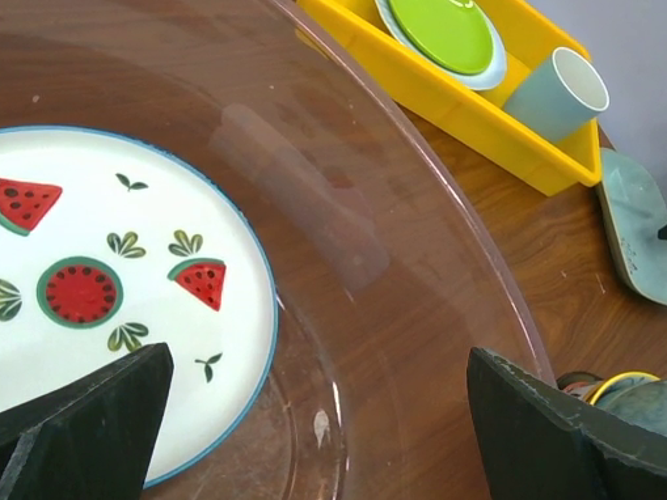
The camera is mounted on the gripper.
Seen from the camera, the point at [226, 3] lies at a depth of 27 centimetres.
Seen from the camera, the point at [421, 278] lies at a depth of 30 centimetres.
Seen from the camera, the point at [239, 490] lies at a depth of 31 centimetres.
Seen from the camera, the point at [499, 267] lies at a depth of 26 centimetres.
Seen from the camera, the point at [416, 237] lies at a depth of 29 centimetres.
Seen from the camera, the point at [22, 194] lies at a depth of 28 centimetres.
